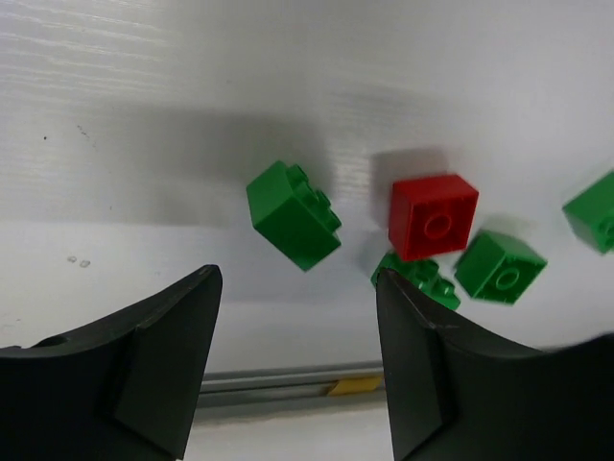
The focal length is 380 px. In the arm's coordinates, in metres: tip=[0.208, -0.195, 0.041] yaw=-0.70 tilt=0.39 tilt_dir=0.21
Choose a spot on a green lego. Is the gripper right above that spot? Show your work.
Green lego: at (293, 216)
Where the gripper would land: (277, 233)
Offset right in the image ≈ 0.002 m
Offset up in the image ≈ 0.028 m
Image right, in the arm's axes = (cos(yaw), sin(yaw)) = (cos(-0.70), sin(-0.70)) = (0.765, -0.644)
Image up, in the arm's axes = (-sin(yaw), cos(yaw)) = (0.644, 0.765)
Move = offset right × image right + offset up × image up = 0.002 × (0.765, -0.644) + 0.028 × (0.644, 0.765) = (0.020, 0.020) m
Target = tip + move = (0.208, -0.195) + (0.020, 0.020) = (0.228, -0.175) m
Distance to move = √(0.020² + 0.020²) = 0.028 m
Lined up (within 0.02 m)? 0.028 ≥ 0.02, so no
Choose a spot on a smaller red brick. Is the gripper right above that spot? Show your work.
Smaller red brick: at (432, 208)
Where the gripper would land: (277, 233)
Offset right in the image ≈ 0.065 m
Offset up in the image ≈ 0.016 m
Image right, in the arm's axes = (cos(yaw), sin(yaw)) = (cos(-0.70), sin(-0.70)) = (0.765, -0.644)
Image up, in the arm's axes = (-sin(yaw), cos(yaw)) = (0.644, 0.765)
Move = offset right × image right + offset up × image up = 0.065 × (0.765, -0.644) + 0.016 × (0.644, 0.765) = (0.060, -0.030) m
Target = tip + move = (0.208, -0.195) + (0.060, -0.030) = (0.268, -0.225) m
Distance to move = √(0.060² + (-0.030)²) = 0.067 m
Lined up (within 0.02 m)? 0.067 ≥ 0.02, so no
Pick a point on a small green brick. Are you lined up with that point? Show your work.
Small green brick: at (497, 268)
Where the gripper would land: (277, 233)
Offset right in the image ≈ 0.107 m
Offset up in the image ≈ -0.022 m
Image right, in the arm's axes = (cos(yaw), sin(yaw)) = (cos(-0.70), sin(-0.70)) = (0.765, -0.644)
Image up, in the arm's axes = (-sin(yaw), cos(yaw)) = (0.644, 0.765)
Move = offset right × image right + offset up × image up = 0.107 × (0.765, -0.644) + (-0.022) × (0.644, 0.765) = (0.068, -0.086) m
Target = tip + move = (0.208, -0.195) + (0.068, -0.086) = (0.276, -0.281) m
Distance to move = √(0.068² + (-0.086)²) = 0.110 m
Lined up (within 0.02 m)? 0.110 ≥ 0.02, so no
